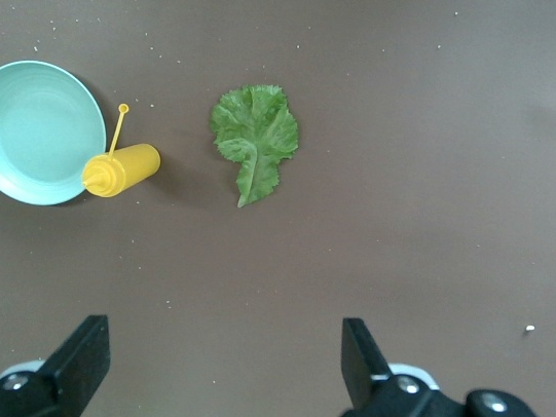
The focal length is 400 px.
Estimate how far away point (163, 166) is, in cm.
57.0
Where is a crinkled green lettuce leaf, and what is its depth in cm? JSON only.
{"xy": [254, 139], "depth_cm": 54.5}
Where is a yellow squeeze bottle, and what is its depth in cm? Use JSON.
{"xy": [124, 172], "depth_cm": 43.4}
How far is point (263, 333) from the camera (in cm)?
60.9
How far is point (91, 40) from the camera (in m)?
0.542
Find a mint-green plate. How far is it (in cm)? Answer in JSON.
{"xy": [27, 128], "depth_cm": 56.3}
